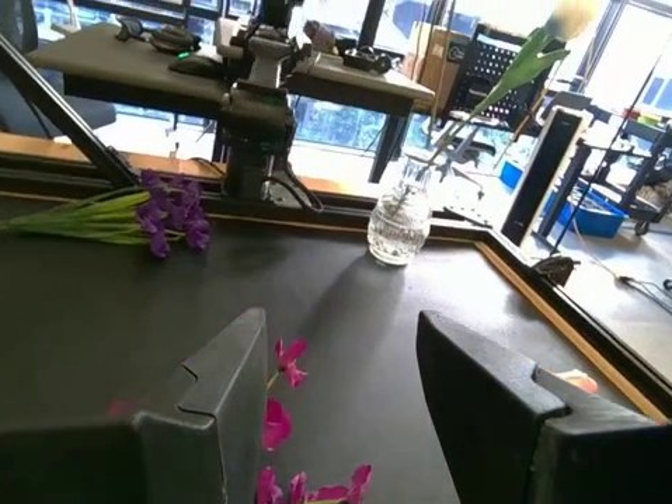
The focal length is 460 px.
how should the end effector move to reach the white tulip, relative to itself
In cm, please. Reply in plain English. Relative to the gripper's fingertips, the white tulip is positioned 22.0 cm to the right, 10.3 cm up and 36.8 cm forward.
